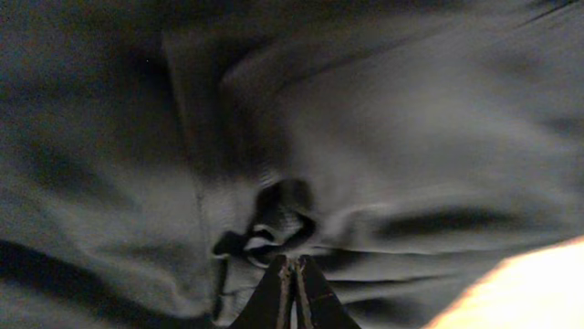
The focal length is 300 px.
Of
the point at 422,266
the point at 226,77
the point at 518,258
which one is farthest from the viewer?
the point at 518,258

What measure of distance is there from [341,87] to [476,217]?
10.9 centimetres

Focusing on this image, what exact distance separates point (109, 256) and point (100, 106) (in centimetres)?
6.4

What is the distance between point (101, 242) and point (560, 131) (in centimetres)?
23.6

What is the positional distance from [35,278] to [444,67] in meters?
0.202

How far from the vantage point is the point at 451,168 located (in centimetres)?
14.8

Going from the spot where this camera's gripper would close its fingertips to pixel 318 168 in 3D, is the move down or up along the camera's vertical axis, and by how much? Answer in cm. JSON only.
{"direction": "up", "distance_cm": 3.2}

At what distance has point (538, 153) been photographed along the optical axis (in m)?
0.161

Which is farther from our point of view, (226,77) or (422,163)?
(422,163)

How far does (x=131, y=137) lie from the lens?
119 mm

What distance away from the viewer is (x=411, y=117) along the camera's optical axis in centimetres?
13.6

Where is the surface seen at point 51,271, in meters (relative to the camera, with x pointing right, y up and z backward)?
(-0.105, -0.046, -0.127)

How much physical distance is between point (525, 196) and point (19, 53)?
0.792 ft

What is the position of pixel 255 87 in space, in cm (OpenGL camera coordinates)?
(-1.6, 3.2, -12.2)

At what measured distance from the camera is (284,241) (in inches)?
5.40

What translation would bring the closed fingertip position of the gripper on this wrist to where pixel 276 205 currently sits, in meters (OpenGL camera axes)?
(-0.007, 0.016, -0.038)

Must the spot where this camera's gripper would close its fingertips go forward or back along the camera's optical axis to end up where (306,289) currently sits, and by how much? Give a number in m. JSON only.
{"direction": "back", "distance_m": 0.027}

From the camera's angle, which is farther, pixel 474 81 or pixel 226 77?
pixel 474 81

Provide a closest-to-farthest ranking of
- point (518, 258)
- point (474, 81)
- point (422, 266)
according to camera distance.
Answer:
point (474, 81), point (422, 266), point (518, 258)

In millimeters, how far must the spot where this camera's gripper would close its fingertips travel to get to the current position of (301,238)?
43

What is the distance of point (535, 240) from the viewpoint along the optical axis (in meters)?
0.184

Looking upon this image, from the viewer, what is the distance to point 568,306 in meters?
0.237

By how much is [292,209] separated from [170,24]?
88 millimetres

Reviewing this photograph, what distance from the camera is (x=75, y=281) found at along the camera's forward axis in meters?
0.130

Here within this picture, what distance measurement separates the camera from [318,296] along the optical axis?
0.065 m

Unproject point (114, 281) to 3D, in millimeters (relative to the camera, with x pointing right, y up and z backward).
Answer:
(-82, -52, -133)

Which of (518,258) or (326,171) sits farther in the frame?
(518,258)
